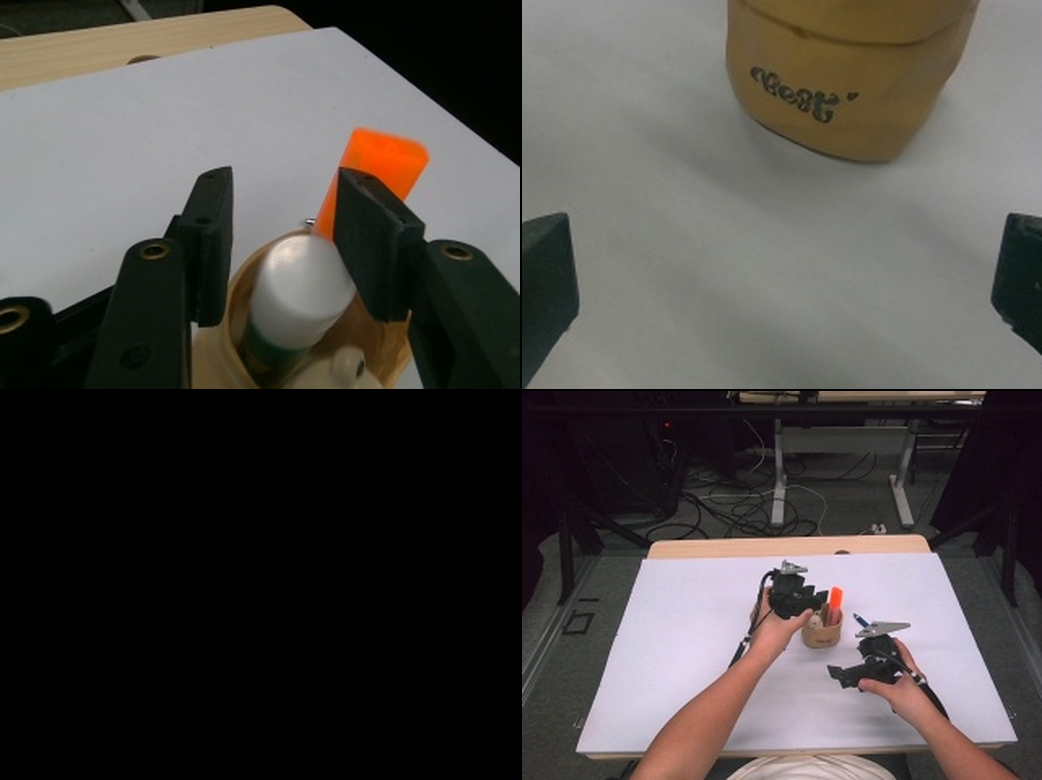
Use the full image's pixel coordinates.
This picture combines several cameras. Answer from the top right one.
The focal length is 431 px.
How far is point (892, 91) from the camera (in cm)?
12.4
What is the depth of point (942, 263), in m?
0.14
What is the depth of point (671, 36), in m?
0.21
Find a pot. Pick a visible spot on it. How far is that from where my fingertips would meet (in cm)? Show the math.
Where the fingertips would meet: at (776, 233), depth ≈ 11.2 cm
Pot: at (849, 61), depth ≈ 11.8 cm
Forward = object depth − fingertip depth = 11.8 − 11.2 = 0.6 cm
Right of the fingertips ≈ 2.1 cm
Down from the fingertips ≈ -4.7 cm
Total distance = √(forward² + right² + down²) = √(0.6² + 2.1² + (-4.7)²) = 5.2 cm
